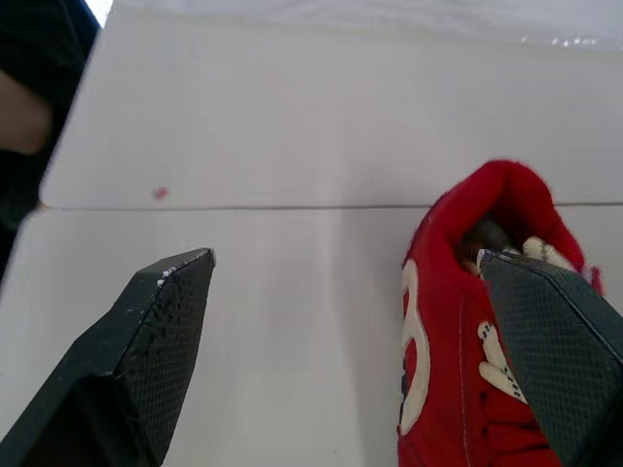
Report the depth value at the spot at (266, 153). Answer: About 8.5 in.
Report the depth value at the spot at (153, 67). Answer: About 9.6 in.
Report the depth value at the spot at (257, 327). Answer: About 6.8 in.
